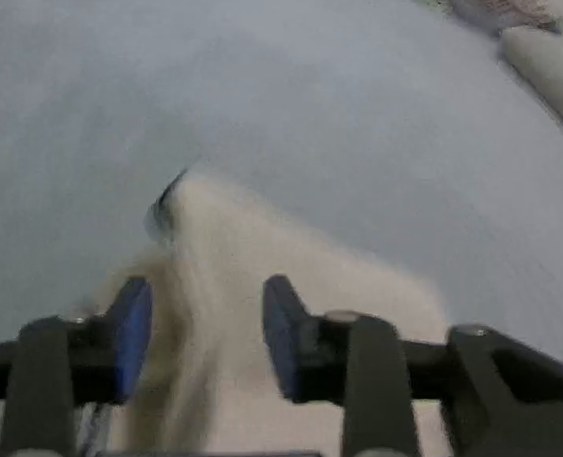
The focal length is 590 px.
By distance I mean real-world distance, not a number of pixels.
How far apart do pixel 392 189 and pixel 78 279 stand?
32.4cm

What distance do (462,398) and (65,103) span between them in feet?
0.85

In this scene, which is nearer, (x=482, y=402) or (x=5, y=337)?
(x=482, y=402)

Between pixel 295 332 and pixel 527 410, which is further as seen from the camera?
pixel 295 332

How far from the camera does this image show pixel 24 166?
23.7 centimetres

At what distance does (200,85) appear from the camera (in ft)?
1.32

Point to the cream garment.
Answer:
(219, 290)

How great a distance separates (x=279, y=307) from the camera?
0.13m

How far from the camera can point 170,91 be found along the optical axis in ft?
1.21

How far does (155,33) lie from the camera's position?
0.41 m

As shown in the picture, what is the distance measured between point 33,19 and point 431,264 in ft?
1.07

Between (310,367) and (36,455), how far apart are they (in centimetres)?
5.6

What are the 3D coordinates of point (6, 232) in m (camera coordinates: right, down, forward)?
(-0.104, 0.003, 0.207)

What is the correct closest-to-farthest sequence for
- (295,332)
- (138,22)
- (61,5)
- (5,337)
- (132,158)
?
(295,332) → (5,337) → (132,158) → (61,5) → (138,22)

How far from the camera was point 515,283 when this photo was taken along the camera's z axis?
20.61 inches

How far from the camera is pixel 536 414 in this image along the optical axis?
0.07 metres

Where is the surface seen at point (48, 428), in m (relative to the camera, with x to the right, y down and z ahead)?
(-0.029, 0.026, 0.068)

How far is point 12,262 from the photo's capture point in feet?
0.66
